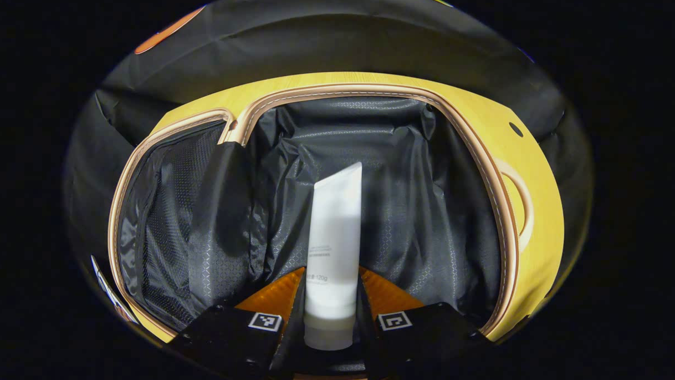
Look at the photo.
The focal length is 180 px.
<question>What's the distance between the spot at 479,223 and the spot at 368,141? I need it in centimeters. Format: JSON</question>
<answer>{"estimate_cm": 16}</answer>
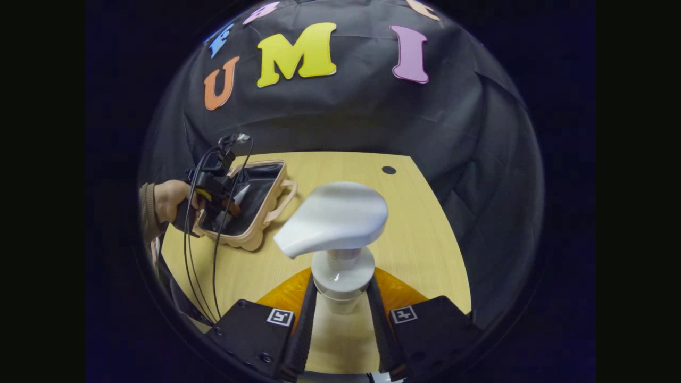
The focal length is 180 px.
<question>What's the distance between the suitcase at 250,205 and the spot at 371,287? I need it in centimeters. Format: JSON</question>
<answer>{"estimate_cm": 45}</answer>
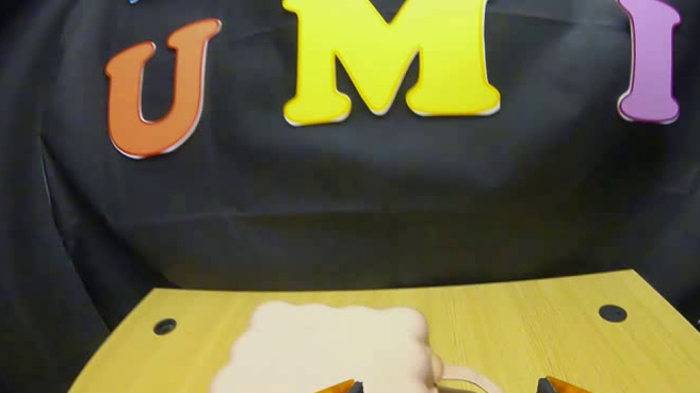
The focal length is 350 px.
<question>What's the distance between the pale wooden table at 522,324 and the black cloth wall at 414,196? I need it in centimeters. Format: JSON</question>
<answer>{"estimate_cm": 30}</answer>
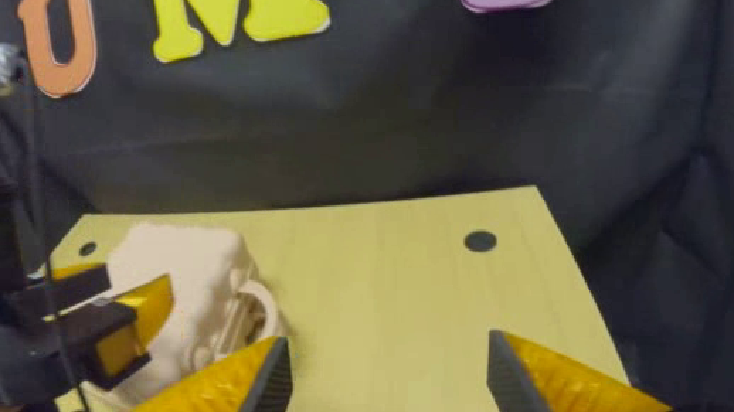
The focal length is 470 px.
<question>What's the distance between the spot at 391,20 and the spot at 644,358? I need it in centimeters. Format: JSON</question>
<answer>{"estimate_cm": 117}</answer>
